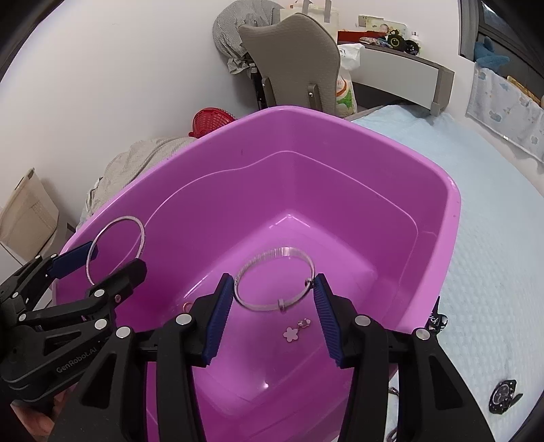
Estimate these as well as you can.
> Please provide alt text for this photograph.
A black gripper holds a thin, pale ring over an open purple container in a room with a bed and a chair.
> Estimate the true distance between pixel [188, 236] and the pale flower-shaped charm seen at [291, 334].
184 mm
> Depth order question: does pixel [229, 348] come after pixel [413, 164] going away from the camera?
yes
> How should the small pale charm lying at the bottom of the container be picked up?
It should be pinched gently by its edges with the fingertips after lowering the gripper into the container.
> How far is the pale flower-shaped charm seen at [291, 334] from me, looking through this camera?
247 mm
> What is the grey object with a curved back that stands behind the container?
It appears to be a chair with a grey backrest.
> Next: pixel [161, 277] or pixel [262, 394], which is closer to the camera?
pixel [262, 394]
